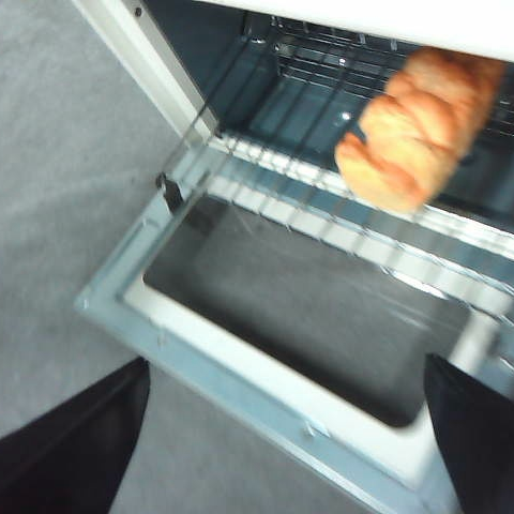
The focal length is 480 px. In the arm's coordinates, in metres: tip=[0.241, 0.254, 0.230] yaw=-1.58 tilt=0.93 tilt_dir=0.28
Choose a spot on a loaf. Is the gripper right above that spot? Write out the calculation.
Loaf: at (422, 123)
Where the gripper would land: (397, 455)
Gap right in the image: about 0.042 m
Gap up in the image: about 0.143 m
Image right, in the arm's axes = (cos(yaw), sin(yaw)) = (cos(-1.58), sin(-1.58)) = (-0.009, -1.000)
Image up, in the arm's axes = (-sin(yaw), cos(yaw)) = (1.000, -0.009)
Move = gap right * image right + gap up * image up = 0.042 * (-0.009, -1.000) + 0.143 * (1.000, -0.009) = (0.143, -0.043) m
Target = tip + move = (0.241, 0.254) + (0.143, -0.043) = (0.384, 0.211) m
Length of the move = sqrt(0.143^2 + (-0.043)^2) = 0.149 m
Lined up (within 0.02 m)? 0.149 >= 0.02, so no
